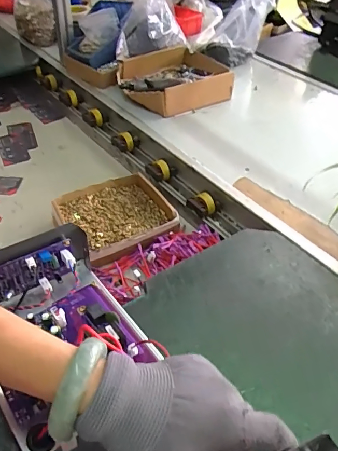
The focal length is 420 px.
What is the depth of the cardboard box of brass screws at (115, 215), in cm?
85.0
